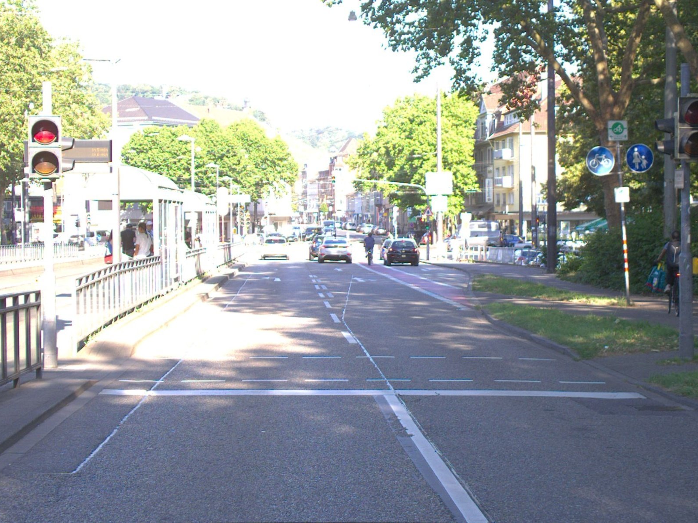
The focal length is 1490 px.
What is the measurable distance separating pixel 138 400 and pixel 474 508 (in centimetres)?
661

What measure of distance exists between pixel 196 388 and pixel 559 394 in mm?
3856

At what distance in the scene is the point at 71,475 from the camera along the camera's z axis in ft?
33.2

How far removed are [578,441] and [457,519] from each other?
3635 mm

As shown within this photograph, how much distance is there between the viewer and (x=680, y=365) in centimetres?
1835

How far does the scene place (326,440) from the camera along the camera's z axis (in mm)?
12014

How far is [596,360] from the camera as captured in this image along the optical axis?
1989 cm

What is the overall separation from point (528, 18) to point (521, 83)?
1123 centimetres

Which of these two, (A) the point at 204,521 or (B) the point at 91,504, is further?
(B) the point at 91,504

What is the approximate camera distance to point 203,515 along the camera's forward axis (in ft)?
28.3

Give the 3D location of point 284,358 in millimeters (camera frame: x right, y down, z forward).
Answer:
(-856, 1281, 19943)

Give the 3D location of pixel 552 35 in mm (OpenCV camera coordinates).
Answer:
(6913, -7642, 50831)

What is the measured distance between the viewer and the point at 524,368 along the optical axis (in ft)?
61.5

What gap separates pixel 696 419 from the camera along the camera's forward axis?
13.9 meters

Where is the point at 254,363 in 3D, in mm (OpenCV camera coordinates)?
(-1213, 1306, 19217)

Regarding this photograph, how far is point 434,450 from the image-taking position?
11413 mm

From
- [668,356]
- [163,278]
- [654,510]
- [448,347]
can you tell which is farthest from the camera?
[163,278]

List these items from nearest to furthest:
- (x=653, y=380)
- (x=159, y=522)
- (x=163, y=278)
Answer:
1. (x=159, y=522)
2. (x=653, y=380)
3. (x=163, y=278)

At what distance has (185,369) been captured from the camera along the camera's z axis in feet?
60.7

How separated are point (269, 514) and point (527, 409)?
5.97m

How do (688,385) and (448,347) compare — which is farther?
(448,347)

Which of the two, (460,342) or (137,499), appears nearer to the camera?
(137,499)

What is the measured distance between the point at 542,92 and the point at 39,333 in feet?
122
